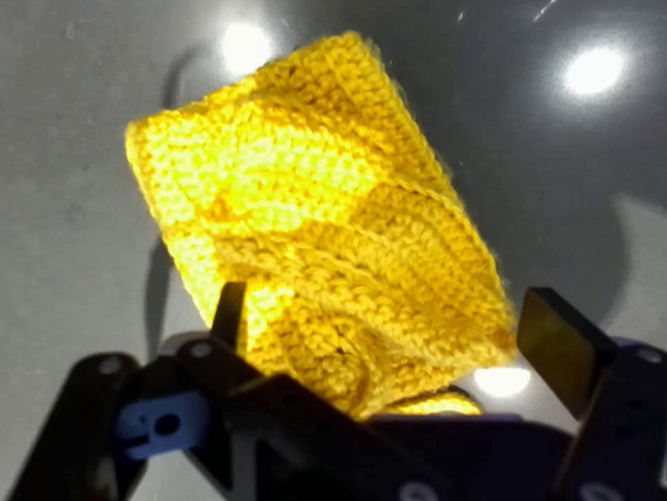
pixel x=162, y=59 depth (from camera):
256 mm
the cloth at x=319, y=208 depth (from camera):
175 mm
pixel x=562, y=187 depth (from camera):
264 mm
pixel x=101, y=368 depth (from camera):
100 mm
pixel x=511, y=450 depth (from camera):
91 mm
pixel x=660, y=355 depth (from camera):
121 mm
